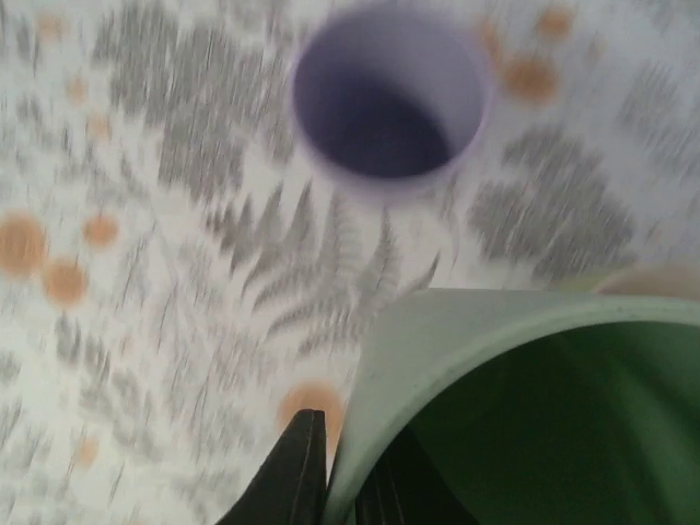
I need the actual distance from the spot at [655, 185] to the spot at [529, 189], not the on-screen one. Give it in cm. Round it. around 7 centimetres
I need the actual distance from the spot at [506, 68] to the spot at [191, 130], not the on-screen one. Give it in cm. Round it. around 20 centimetres
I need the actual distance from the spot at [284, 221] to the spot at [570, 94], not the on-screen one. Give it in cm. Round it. around 19 centimetres
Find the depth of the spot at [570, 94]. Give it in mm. around 282 millimetres
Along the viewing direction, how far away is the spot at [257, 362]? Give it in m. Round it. around 0.28 metres
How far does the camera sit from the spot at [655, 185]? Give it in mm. around 276 millimetres
